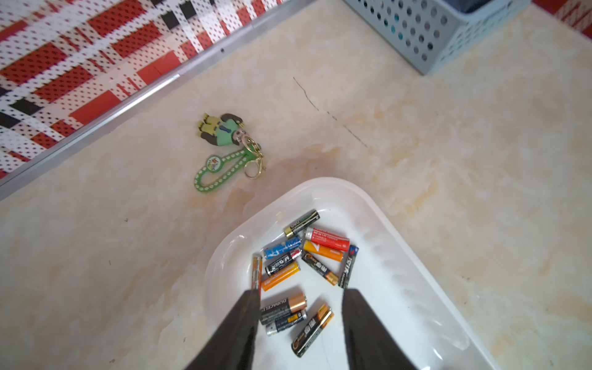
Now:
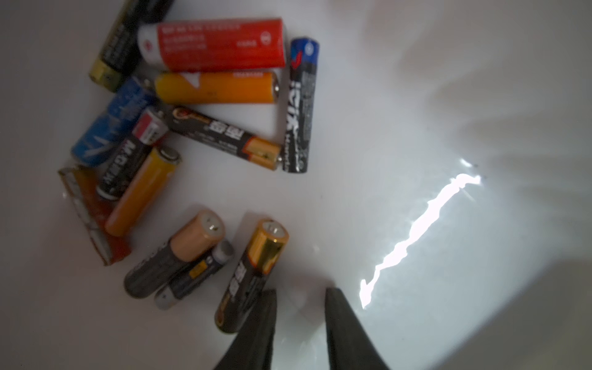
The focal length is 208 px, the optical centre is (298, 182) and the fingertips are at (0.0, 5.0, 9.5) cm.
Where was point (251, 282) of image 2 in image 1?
[316, 329]
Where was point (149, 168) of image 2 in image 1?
[289, 268]
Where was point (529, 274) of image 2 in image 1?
out of view
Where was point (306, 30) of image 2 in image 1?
[355, 242]
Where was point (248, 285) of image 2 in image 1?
[314, 330]
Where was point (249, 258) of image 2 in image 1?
[318, 317]
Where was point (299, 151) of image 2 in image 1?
[346, 280]
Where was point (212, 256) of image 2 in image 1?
[301, 313]
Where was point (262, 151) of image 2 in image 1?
[332, 277]
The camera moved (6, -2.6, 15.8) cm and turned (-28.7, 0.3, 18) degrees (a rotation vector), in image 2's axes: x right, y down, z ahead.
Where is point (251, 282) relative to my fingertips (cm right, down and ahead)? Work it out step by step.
In image 1: (316, 329)
Lens distortion: small, but non-square pixels can throw off triangulation
Depth by eye ≈ 8.3 cm
Right of the camera ≈ -1.9 cm
Down from the camera ≈ 3.7 cm
From the fingertips = (right, down, depth) - fingertips = (-1.9, 3.7, 8.3) - (0.0, 5.0, 9.5) = (-1.9, -1.3, -1.2) cm
Between the fingers? maybe
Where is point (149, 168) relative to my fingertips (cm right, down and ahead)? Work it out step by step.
In image 1: (289, 268)
Lens distortion: small
Corrected for the turn = (289, 268) rotated by (28.7, -0.3, -18) degrees = (298, 160)
Disparity in x = 298 - 149 = 149 px
Pixels from centre = 298 - 298 = 0 px
Depth = (focal length × move right - pixels from centre × move ahead) / disparity = (208 × 6 - 0 × 15.8) / 149 = (1248 - 0) / 149 = 1248 / 149 = 8.4 cm
Right of the camera = (x - centre x) × depth / focal length = (149 - 298) × 8.4 / 208 = -6.0 cm
Down from the camera = (y - centre y) × depth / focal length = (168 - 182) × 8.4 / 208 = -0.6 cm
From the fingertips = (right, down, depth) - fingertips = (-6.0, -0.6, 8.4) - (0.0, 5.0, 9.5) = (-6.0, -5.6, -1.1) cm
Between the fingers? no
